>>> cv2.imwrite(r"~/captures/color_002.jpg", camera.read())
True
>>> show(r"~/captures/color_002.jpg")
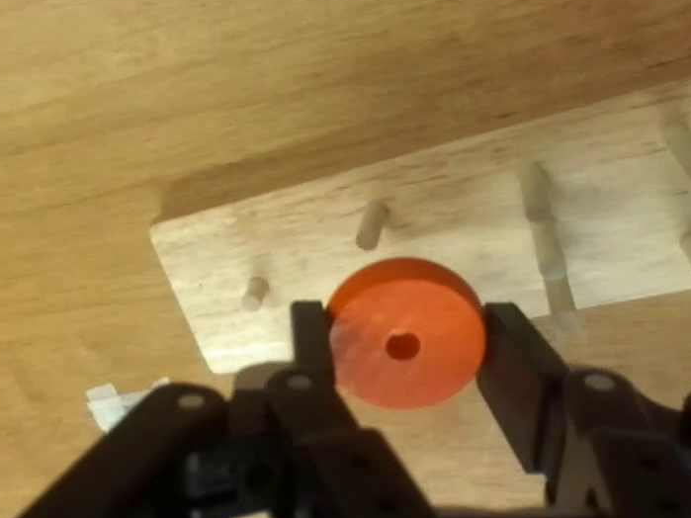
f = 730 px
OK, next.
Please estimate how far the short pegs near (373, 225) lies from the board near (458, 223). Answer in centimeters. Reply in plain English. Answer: Straight-line distance, the short pegs near (373, 225) to the board near (458, 223): 2.3 cm.
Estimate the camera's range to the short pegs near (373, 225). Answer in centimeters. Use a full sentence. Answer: Looking through the camera, the short pegs near (373, 225) are about 19.5 cm away.
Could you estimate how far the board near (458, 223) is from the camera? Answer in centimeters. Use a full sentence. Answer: Relative to the camera, the board near (458, 223) sits at a depth of 19.7 cm.
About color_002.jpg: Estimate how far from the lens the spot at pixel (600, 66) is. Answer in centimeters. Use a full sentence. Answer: Looking through the camera, the spot at pixel (600, 66) is about 18.6 cm away.
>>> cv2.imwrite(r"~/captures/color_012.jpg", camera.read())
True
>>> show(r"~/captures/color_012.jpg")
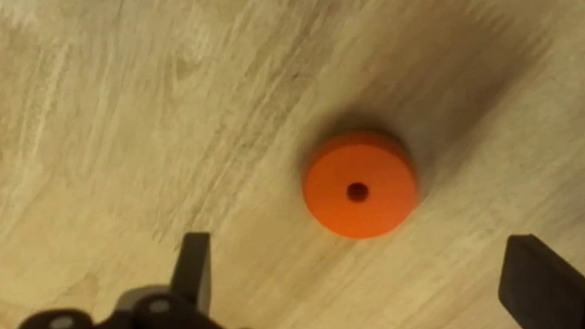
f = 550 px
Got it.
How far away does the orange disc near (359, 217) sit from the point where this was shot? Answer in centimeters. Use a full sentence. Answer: From the lens, the orange disc near (359, 217) is about 18.3 cm away.
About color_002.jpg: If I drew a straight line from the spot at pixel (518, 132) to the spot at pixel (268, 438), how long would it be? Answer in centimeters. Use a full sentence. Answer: The distance separating the spot at pixel (518, 132) and the spot at pixel (268, 438) is roughly 10.5 cm.
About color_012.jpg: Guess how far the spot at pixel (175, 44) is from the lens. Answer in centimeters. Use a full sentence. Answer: Measured from the camera, the spot at pixel (175, 44) is 17.3 cm away.
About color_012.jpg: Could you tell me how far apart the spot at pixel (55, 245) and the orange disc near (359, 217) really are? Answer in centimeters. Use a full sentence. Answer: distance from the spot at pixel (55, 245) to the orange disc near (359, 217) is roughly 12.7 cm
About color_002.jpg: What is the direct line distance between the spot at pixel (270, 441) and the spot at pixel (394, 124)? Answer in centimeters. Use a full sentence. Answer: The spot at pixel (270, 441) and the spot at pixel (394, 124) are 11.0 cm apart.
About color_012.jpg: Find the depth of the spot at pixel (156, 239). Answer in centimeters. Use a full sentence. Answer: The z-distance from the camera to the spot at pixel (156, 239) is 21.1 cm.
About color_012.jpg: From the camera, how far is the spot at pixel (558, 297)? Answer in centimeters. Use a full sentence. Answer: By my estimate, the spot at pixel (558, 297) is 13.5 cm from the camera.
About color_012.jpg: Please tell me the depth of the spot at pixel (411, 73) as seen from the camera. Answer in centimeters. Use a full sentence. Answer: The spot at pixel (411, 73) is at a depth of 16.8 cm.
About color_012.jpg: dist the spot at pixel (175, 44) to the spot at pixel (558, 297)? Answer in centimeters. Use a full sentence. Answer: The direct distance between the spot at pixel (175, 44) and the spot at pixel (558, 297) works out to 12.8 cm.
